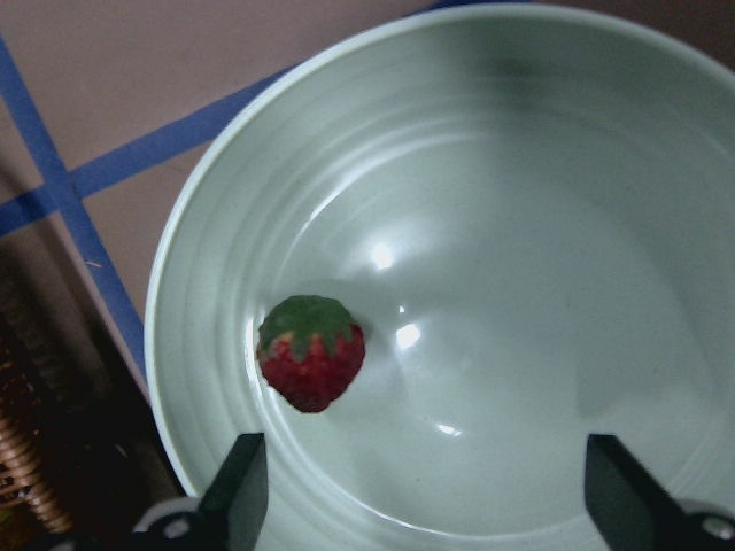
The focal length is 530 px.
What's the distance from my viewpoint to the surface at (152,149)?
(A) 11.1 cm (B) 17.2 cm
(B) 17.2 cm
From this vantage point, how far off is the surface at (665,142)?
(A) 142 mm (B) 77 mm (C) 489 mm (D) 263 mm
(A) 142 mm
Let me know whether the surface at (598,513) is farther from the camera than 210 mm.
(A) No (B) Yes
(A) No
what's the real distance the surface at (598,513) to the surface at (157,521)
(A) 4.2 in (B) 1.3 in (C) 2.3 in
(A) 4.2 in
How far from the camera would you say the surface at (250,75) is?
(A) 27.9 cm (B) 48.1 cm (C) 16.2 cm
(C) 16.2 cm
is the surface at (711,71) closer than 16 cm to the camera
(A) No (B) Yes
(B) Yes
